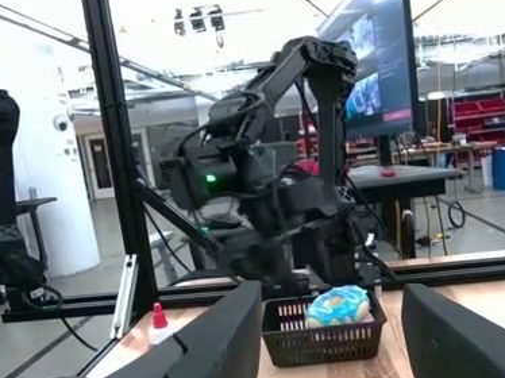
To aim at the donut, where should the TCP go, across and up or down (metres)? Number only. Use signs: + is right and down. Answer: 0.050, 0.228
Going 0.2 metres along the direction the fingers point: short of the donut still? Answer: yes
